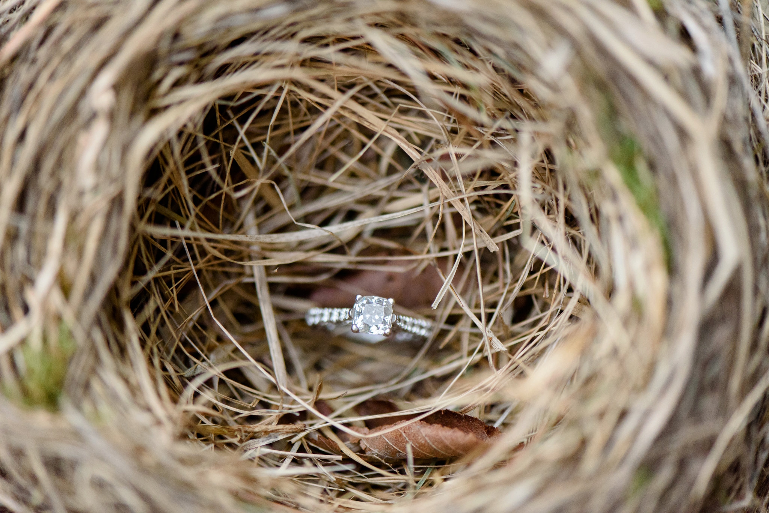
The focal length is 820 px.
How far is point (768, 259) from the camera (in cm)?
9.3
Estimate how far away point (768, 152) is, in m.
0.10
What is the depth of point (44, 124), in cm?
9.2
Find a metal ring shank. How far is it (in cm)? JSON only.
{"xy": [346, 318], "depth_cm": 12.7}
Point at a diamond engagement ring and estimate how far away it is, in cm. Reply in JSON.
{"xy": [371, 321], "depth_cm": 12.5}
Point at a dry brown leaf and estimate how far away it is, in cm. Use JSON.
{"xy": [427, 436], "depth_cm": 10.9}
